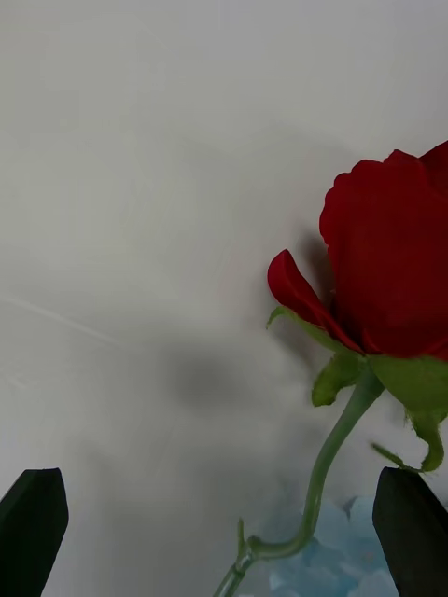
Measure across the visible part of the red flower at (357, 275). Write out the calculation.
Physical span ≈ 4.9 cm
Opposite edges: (357, 163), (357, 351)
Span in pixels = 351 - 163 = 188 px
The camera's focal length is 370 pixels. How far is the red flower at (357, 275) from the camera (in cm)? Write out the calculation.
Distance from the camera = focal length · physical span / span in pixels = 370 · 4.9 / 188 = 9.6 cm
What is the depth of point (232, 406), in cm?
15.0
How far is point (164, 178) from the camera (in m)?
0.131
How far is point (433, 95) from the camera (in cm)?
12.7
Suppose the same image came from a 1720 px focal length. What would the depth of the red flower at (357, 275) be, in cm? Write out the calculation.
Distance from the camera = focal length · physical span / span in pixels = 1720 · 4.9 / 188 = 44.8 cm
